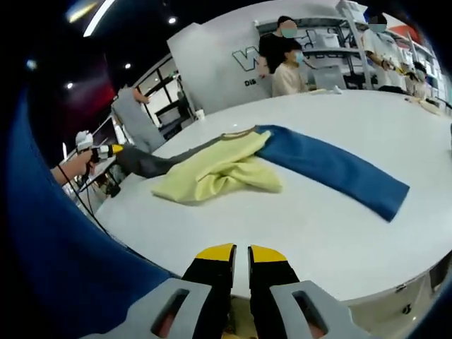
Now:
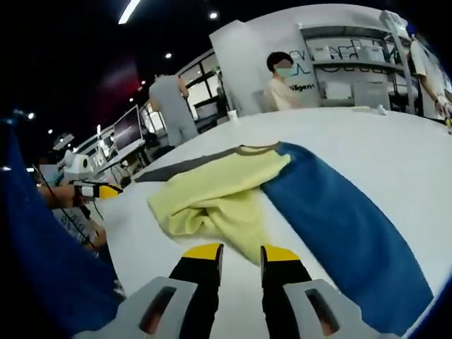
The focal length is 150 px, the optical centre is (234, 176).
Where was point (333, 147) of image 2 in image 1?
[299, 123]
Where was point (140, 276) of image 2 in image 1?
[183, 243]
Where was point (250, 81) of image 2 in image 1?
[209, 81]
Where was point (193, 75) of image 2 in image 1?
[151, 83]
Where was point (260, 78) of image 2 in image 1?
[218, 76]
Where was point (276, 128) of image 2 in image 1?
[247, 117]
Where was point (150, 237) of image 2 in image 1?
[174, 213]
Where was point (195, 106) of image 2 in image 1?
[156, 114]
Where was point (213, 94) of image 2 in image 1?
[173, 100]
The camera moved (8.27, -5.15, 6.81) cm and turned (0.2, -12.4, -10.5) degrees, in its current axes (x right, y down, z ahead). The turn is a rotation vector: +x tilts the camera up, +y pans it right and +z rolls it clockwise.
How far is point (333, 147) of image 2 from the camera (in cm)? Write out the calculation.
In image 1: (299, 123)
Lens distortion: too large to triangulate
Depth: about 30.1 cm
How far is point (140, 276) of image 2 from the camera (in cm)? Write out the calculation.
In image 1: (183, 243)
Lens distortion: too large to triangulate
Depth: about 14.6 cm
